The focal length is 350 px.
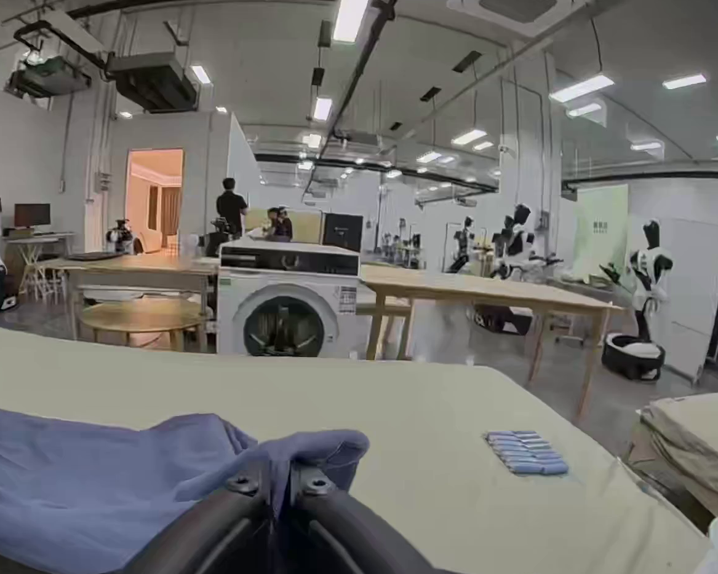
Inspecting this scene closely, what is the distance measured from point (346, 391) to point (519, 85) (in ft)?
23.899

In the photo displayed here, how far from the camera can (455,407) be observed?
2.490ft

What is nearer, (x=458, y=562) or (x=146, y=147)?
(x=458, y=562)

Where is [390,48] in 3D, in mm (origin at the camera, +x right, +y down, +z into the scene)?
(955, -5173, 6594)

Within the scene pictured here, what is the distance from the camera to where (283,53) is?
687.8 centimetres

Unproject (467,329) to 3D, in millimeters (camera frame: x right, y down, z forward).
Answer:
(1390, 516, 4349)

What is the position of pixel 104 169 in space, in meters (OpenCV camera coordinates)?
(-4.428, -2.255, 4.910)

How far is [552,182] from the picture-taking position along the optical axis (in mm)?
6042

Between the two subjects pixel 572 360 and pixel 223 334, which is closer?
pixel 223 334

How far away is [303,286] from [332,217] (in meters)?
6.870

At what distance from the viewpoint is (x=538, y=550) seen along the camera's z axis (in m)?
0.336

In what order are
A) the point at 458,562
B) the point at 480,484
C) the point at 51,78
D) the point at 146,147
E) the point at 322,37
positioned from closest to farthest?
the point at 458,562 < the point at 480,484 < the point at 51,78 < the point at 146,147 < the point at 322,37

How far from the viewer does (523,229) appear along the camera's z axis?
3.984 m

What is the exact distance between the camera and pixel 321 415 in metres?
0.648

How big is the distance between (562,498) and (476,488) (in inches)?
6.19

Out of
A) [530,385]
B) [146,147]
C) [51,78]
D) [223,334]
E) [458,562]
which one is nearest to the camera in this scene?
[458,562]

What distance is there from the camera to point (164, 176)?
18.521 feet

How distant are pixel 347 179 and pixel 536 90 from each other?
4777mm

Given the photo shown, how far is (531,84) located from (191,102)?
6.436m

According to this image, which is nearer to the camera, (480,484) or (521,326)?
(480,484)

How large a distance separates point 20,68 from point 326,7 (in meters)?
5.343

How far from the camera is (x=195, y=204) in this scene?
566.6 cm

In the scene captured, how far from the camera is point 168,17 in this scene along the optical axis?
480.0 cm
